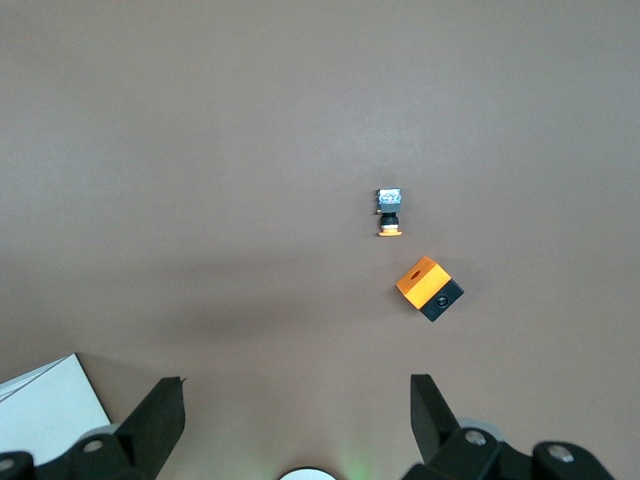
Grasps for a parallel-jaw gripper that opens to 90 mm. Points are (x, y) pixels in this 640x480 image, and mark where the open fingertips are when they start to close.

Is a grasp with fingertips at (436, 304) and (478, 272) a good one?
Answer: No

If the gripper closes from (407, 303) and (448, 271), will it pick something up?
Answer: Yes

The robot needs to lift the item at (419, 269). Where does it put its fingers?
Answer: [[406, 304], [450, 271]]

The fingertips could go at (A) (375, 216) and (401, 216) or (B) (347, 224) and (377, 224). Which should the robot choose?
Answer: A

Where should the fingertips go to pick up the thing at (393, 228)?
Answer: [[373, 212], [403, 211]]

